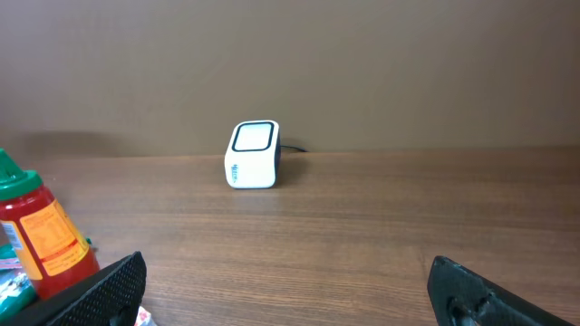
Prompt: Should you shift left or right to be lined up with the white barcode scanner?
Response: Left.

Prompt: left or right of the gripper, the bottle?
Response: Left.

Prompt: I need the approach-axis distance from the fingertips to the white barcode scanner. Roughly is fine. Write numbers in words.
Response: Forty centimetres.

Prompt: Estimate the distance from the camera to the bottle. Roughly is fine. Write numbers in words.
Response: Thirty centimetres.

